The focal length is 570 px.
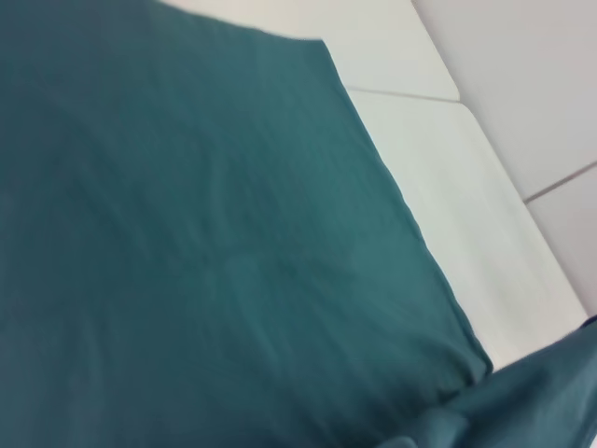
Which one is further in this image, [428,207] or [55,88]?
[428,207]

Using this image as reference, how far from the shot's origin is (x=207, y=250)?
0.397 m

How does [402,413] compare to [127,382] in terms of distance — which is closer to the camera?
[127,382]

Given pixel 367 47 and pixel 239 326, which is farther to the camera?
pixel 367 47

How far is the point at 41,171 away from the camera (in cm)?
34.2

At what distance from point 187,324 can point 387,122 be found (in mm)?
412

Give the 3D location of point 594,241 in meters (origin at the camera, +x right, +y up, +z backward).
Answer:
(0.416, -0.020, -0.791)

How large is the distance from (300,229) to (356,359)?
0.115 m

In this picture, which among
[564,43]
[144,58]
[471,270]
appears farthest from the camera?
[564,43]

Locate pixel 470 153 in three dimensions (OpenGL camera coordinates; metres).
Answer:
(0.249, 0.103, -0.798)

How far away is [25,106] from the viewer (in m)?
0.356

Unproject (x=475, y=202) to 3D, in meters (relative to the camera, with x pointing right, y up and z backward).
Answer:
(0.235, 0.032, -0.733)

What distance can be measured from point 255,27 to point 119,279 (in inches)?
13.37

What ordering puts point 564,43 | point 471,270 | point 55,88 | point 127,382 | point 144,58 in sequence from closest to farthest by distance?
point 127,382, point 55,88, point 144,58, point 471,270, point 564,43

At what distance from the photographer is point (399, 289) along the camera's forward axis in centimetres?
52.6

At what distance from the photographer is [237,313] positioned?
384 millimetres

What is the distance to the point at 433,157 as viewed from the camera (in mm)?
712

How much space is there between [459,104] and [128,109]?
0.586 m

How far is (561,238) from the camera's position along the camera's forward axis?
821 millimetres

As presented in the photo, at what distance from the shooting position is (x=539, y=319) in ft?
2.270

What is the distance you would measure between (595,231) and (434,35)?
38.9 centimetres

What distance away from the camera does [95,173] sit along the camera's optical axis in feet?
1.202

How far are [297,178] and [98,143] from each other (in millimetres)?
183
